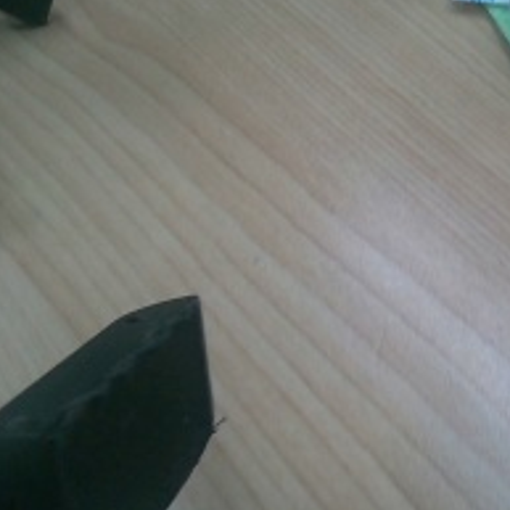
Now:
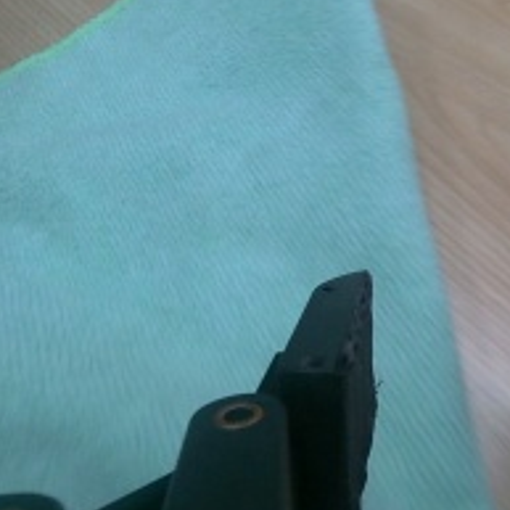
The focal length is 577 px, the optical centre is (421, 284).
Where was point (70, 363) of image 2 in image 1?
[366, 431]
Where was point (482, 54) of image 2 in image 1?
out of view
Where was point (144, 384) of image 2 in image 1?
[462, 469]
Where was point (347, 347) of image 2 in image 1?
on the gripper
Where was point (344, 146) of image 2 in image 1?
out of view
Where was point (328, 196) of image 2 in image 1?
out of view
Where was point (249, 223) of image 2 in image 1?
out of view
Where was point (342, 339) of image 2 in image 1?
on the gripper
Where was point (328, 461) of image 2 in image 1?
on the gripper
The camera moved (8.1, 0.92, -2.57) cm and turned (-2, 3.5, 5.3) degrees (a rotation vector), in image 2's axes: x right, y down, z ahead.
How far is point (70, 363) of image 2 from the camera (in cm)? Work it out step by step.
Match in image 1: (366, 431)
Lens distortion: small
Without the rotation = (366, 431) rotated by (2, -3.5, -5.3) degrees = (344, 417)
Shift in x = 344 − 70 = 274 px
Pixels from centre = 344 − 421 = -77 px
Depth = (focal length × move right − pixels from centre × move ahead) / shift = (577 × 8.1 − (-77) × (-2.57)) / 274 = (4673.7 − 197.89) / 274 = 4475.81 / 274 = 16.3 cm
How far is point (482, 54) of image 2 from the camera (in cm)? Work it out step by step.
Match in image 1: out of view, so can't triangulate
Depth by eye ≈ 20.2 cm
